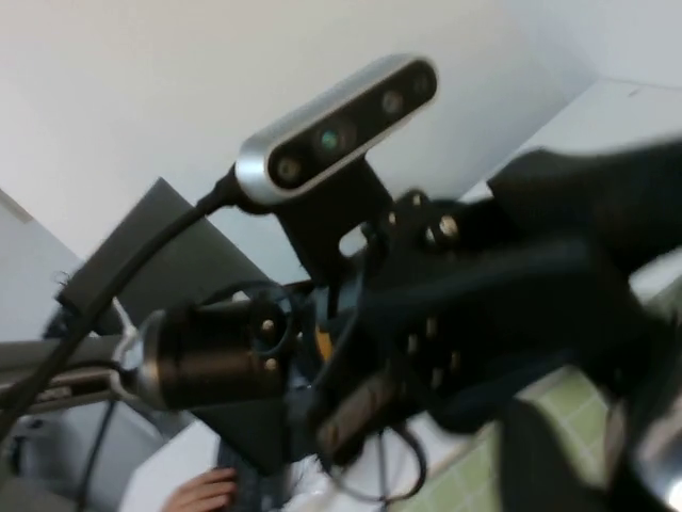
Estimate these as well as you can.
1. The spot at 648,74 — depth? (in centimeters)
98.3
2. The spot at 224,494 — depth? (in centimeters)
87.8
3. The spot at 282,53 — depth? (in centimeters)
112.6
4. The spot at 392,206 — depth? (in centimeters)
23.0
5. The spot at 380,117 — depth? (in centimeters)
24.2
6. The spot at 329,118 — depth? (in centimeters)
23.1
